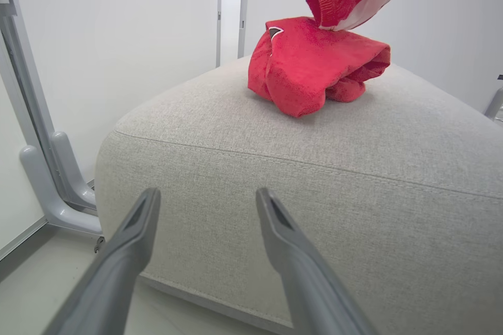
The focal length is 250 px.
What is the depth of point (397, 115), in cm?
28.1
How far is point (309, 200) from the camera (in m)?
0.237
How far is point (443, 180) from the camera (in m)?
0.212
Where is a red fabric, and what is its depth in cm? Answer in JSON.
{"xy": [315, 63], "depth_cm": 26.7}
